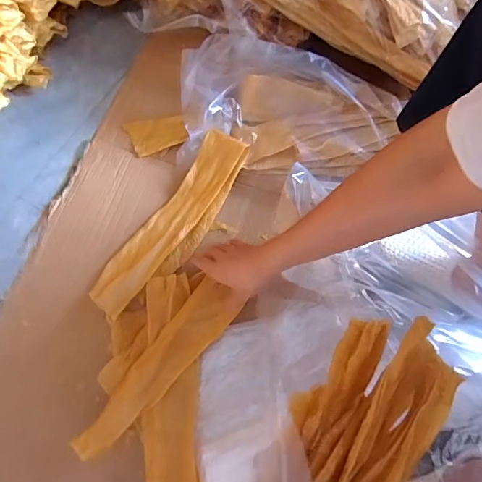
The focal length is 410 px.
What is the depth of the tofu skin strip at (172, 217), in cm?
65.4
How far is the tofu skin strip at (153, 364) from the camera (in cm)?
56.2
